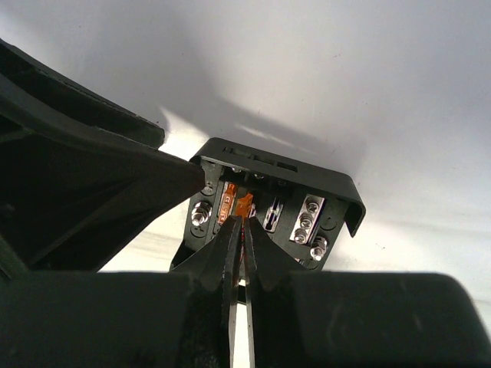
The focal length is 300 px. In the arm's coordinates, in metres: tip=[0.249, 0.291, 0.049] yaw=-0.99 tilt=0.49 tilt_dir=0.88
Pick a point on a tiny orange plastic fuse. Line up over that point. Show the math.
Tiny orange plastic fuse: pixel (244, 203)
Spot straight below the gripper: (247, 192)
Error right in the picture ≈ 0.003 m
Error up in the picture ≈ 0.009 m, ignoring height (the point only appears below the landing spot because of the viewpoint)
Picture right, in the arm's axes = (cos(yaw), sin(yaw)) = (cos(-0.99), sin(-0.99)) = (0.549, -0.836)
Picture up, in the arm's axes = (-sin(yaw), cos(yaw)) = (0.836, 0.549)
Move = error right × picture right + error up × picture up = 0.003 × (0.549, -0.836) + 0.009 × (0.836, 0.549) = (0.009, 0.002) m
Target = tip + move = (0.249, 0.291) + (0.009, 0.002) = (0.258, 0.293) m
Distance to move = √(0.009² + 0.002²) = 0.009 m
Lined up before the move (within 0.02 m)? 0.009 < 0.02, so yes
